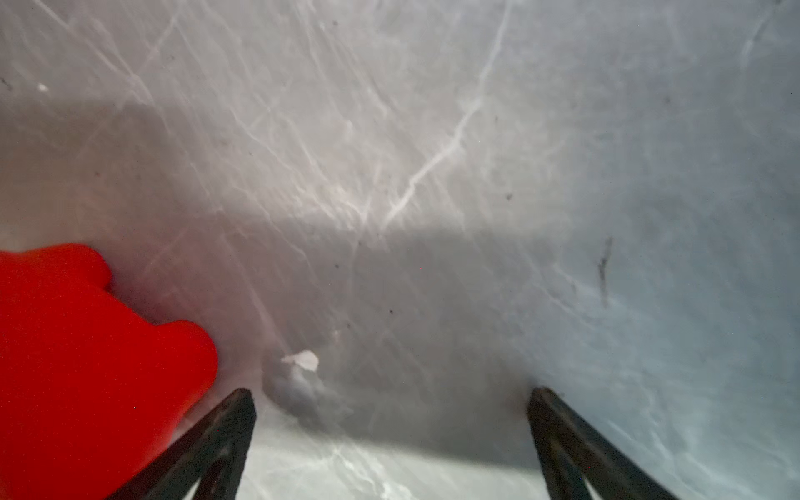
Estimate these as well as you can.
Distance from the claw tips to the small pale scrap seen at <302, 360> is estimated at 36 millimetres.
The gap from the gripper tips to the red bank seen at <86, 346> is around 91 millimetres.
